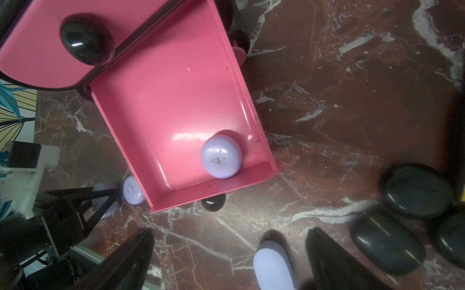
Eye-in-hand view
To line up with the black knob at (86, 37), the gripper must shift left.
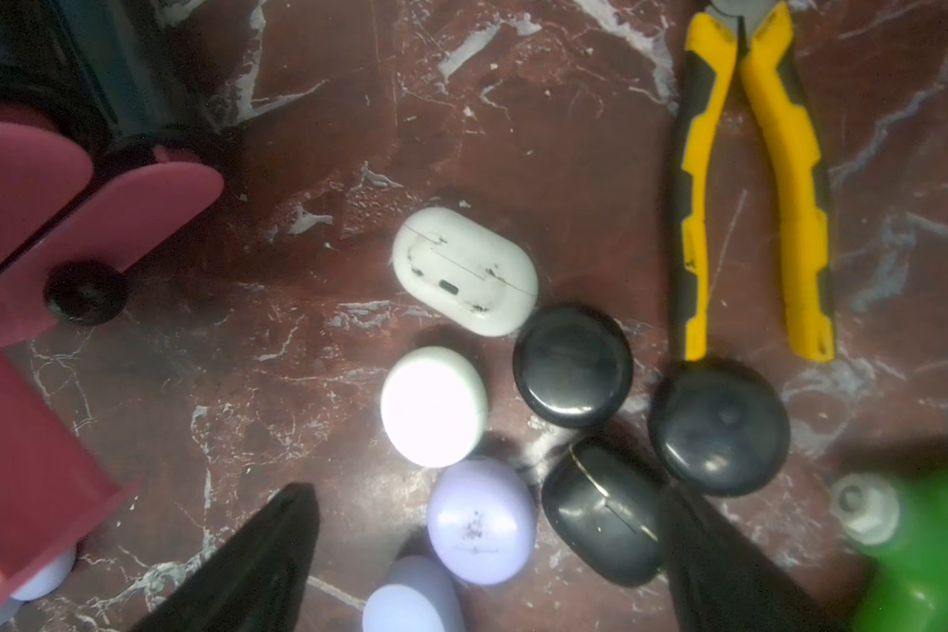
To line up with the black knob at (85, 293), the gripper must shift left.
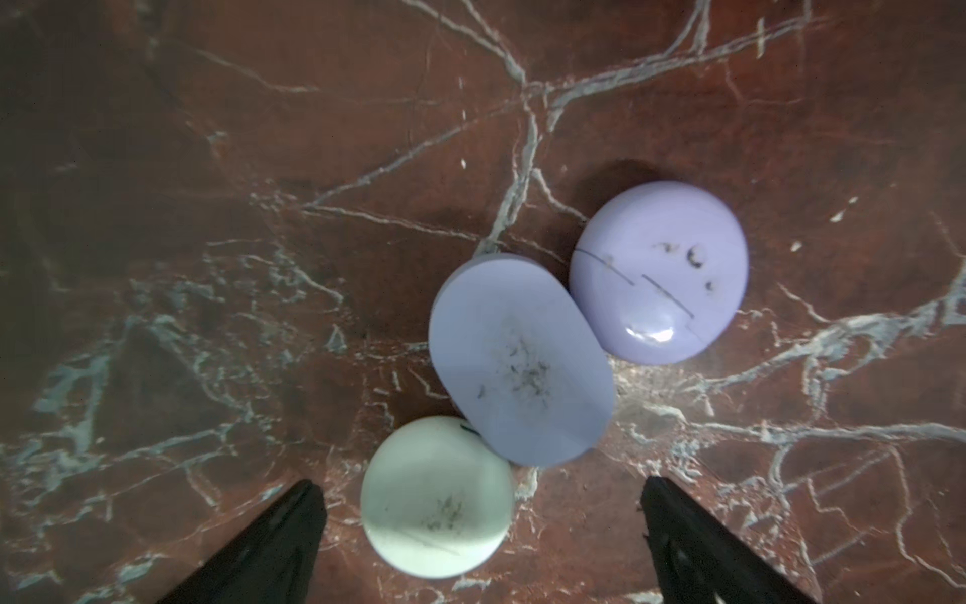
To line up with the lilac oval case at (659, 265), the gripper must shift right.
